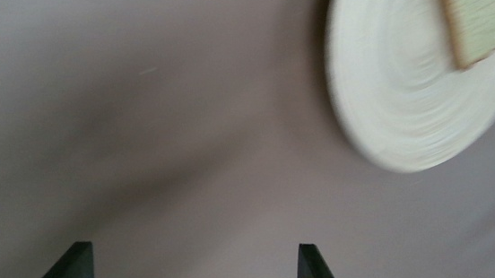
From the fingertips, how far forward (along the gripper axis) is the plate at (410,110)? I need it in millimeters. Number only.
235
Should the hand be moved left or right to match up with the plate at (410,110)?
right
